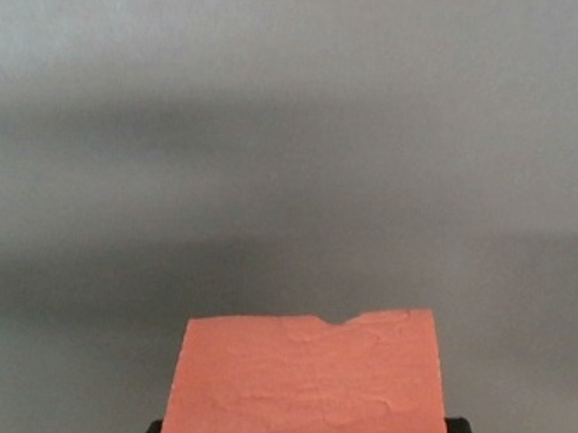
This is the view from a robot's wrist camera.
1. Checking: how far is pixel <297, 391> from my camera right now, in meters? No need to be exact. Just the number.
0.14
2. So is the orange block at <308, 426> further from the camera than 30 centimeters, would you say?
nope
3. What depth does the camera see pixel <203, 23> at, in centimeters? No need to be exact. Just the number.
32
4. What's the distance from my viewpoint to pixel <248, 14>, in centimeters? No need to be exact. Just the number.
31
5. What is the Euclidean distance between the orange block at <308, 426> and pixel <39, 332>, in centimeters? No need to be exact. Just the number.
29
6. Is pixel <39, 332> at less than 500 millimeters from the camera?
yep
